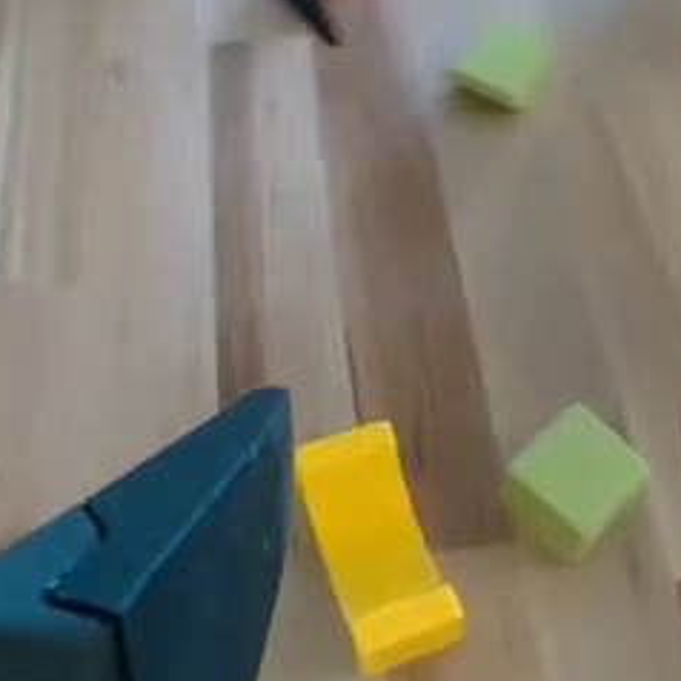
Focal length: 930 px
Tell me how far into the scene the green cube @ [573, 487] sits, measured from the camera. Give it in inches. 10.4 in
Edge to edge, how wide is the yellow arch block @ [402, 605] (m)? 0.029 m
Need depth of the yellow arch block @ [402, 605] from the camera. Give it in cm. 25.9 cm
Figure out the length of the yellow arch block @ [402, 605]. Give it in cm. 6.4 cm
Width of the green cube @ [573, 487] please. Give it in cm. 3.1 cm
